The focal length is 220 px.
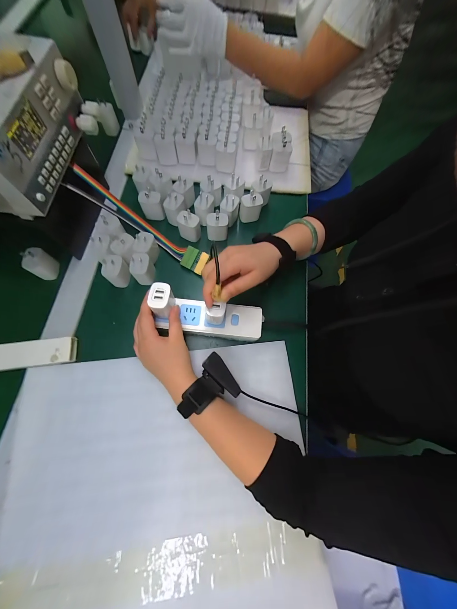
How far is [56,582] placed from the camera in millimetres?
267

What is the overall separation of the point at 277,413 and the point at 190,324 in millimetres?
198

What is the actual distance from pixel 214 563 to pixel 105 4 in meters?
0.884

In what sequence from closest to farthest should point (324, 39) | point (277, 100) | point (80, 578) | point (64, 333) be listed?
point (80, 578) → point (64, 333) → point (324, 39) → point (277, 100)

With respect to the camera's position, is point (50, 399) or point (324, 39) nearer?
point (50, 399)

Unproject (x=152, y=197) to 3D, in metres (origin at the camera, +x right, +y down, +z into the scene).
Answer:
(-0.142, -0.199, 0.406)

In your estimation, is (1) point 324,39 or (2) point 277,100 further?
(2) point 277,100

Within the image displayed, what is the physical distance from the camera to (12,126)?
0.249 metres

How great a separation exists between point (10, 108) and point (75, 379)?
1.164 feet

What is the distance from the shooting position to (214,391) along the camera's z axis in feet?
1.011

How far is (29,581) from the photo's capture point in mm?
266

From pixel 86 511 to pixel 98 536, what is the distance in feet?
0.107

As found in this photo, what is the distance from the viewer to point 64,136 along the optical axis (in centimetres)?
31.7

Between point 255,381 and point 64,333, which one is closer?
point 255,381

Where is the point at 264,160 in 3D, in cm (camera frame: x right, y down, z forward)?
(7.8, -30.9, 46.5)

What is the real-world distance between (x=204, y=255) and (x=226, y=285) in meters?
0.126

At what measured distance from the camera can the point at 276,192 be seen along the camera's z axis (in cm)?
47.7

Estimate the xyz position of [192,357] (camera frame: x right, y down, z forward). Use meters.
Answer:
(-0.059, 0.088, 0.360)

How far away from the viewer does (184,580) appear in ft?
0.896

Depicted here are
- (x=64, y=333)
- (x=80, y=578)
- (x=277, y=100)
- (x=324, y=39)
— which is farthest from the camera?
(x=277, y=100)

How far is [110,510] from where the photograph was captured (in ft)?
0.959

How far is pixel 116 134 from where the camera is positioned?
0.530 meters

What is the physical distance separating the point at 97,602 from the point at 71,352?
31.1 centimetres
